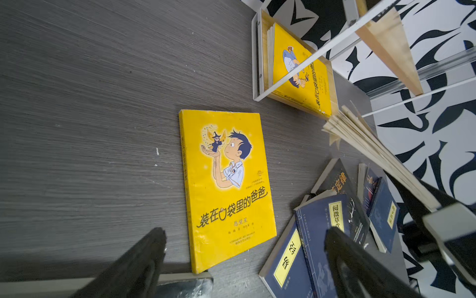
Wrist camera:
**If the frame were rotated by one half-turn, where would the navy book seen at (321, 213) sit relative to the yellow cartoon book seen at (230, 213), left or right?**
Left

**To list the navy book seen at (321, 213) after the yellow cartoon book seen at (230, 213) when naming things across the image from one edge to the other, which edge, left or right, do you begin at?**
Left

